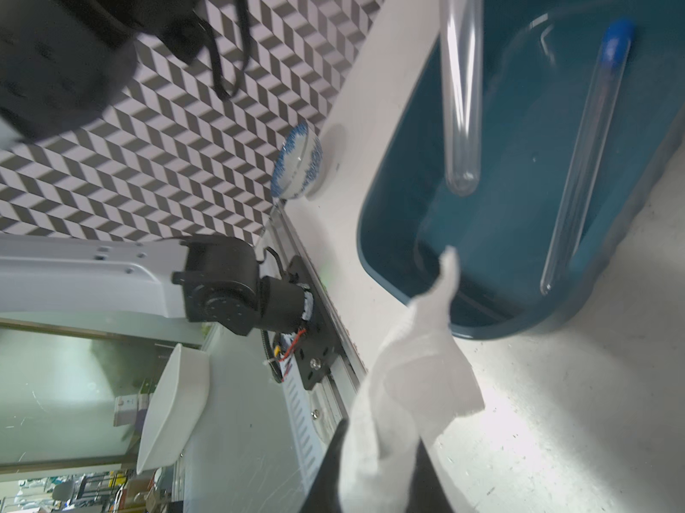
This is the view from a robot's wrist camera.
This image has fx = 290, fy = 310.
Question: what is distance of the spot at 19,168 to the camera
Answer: 44.4 cm.

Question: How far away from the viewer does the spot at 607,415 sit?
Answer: 13.1 cm.

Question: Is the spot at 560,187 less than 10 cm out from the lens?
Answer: No.

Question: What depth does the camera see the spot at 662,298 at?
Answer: 12.9 cm.

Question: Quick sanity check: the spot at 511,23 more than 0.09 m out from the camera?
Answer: Yes.

